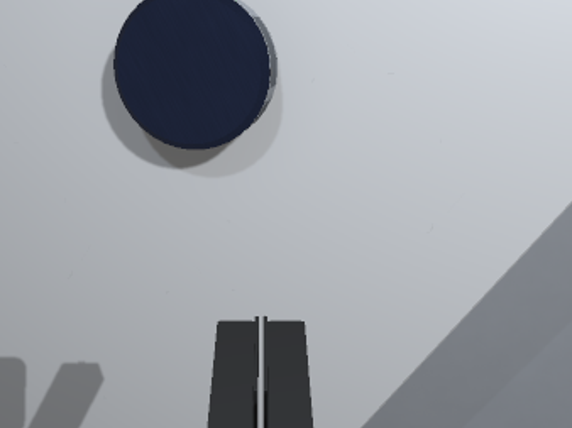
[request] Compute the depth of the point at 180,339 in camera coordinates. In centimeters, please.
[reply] Roughly 36 centimetres.
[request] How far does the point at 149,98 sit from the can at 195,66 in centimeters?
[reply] About 3 centimetres, straight-line.
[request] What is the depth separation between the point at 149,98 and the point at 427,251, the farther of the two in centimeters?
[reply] Close to 4 centimetres.
